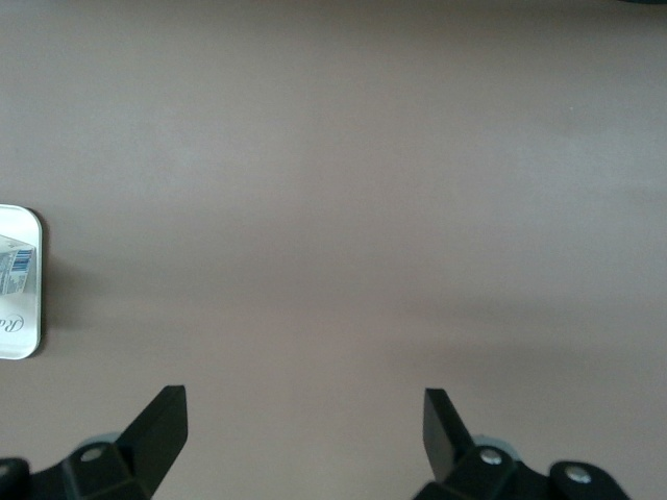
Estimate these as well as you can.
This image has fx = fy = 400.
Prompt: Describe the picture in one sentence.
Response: Two black gripper fingers reach in from the bottom over a mostly empty greyish-beige surface, with a white rounded tray holding a small package partly visible at the left edge.

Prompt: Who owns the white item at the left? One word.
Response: Unknown

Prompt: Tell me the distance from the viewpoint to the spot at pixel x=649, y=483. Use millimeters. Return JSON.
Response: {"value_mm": 596}

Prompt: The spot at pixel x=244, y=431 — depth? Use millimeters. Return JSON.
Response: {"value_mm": 594}

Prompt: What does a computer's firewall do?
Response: Filters network traffic

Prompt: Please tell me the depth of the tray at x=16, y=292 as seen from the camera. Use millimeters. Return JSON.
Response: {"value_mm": 549}

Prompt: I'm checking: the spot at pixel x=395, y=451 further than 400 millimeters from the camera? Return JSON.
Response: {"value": true}

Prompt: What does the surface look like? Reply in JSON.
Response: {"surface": "plain, smooth, greyish-beige"}

